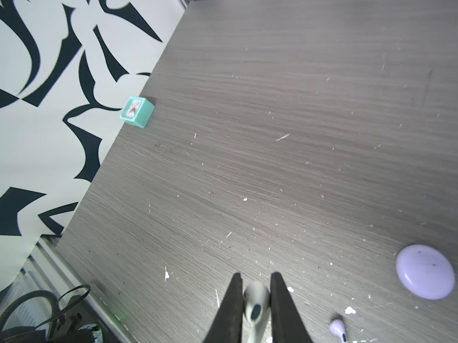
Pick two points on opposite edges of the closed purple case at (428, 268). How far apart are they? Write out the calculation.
True size ≈ 4.9 cm
Edge pixels: (411, 291), (440, 252)
Size in pixels = √((440 - 411)² + (291 - 252)²) = 49 px
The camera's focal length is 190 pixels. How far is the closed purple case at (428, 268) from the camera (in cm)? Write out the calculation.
Distance = focal length × true size / size in pixels = 190 × 4.9 / 49 = 19.0 cm
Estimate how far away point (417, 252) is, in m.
0.21
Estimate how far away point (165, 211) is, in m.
0.37
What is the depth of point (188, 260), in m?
0.32
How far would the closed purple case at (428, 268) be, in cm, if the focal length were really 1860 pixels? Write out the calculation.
Distance = focal length × true size / size in pixels = 1860 × 4.9 / 49 = 186.0 cm
